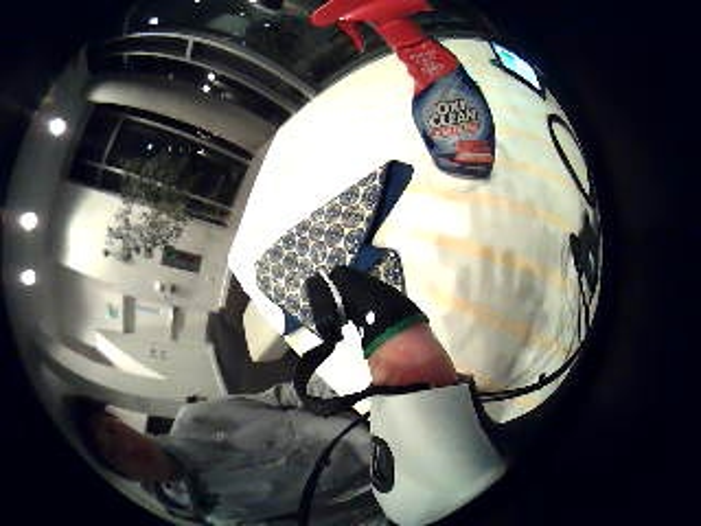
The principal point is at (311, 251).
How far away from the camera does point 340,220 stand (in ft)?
0.908

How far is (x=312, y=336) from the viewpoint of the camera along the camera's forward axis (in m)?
0.293

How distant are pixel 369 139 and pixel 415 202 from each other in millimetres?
207

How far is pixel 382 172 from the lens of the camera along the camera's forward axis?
0.244 metres

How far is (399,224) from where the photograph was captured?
228 mm

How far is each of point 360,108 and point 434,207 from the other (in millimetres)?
382

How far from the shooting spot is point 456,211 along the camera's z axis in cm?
16.6

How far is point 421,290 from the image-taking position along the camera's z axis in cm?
18.3

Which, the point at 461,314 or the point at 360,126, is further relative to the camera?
the point at 360,126

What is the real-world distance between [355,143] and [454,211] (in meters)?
0.283

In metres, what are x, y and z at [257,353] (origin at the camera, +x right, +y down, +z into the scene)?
(-0.375, 0.722, 1.044)

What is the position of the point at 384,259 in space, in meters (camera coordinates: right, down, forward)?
(0.100, 0.011, 0.219)

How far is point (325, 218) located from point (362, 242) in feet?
0.298

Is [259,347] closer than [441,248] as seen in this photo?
No

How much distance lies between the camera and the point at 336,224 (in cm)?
28.0

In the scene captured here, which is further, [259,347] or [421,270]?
[259,347]

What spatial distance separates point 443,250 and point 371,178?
0.158 m

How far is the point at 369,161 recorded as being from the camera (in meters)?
0.308

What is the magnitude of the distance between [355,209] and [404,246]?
0.094m

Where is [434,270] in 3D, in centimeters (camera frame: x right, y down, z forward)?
(15.0, 2.3, 17.6)

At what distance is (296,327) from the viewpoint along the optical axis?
0.310 metres

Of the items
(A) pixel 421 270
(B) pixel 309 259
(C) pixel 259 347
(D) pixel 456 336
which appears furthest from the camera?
(C) pixel 259 347

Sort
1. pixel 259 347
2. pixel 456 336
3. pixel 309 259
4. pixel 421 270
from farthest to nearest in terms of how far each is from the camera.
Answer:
pixel 259 347 → pixel 309 259 → pixel 421 270 → pixel 456 336
